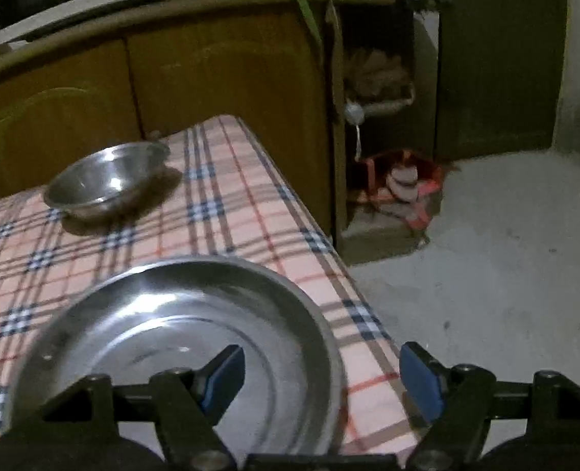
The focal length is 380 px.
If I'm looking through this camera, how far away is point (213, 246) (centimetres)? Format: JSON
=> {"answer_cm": 33.9}
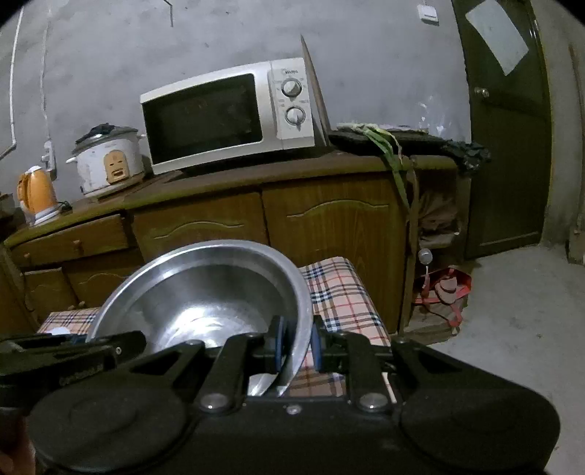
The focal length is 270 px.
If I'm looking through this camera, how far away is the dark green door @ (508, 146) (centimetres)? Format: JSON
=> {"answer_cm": 108.3}
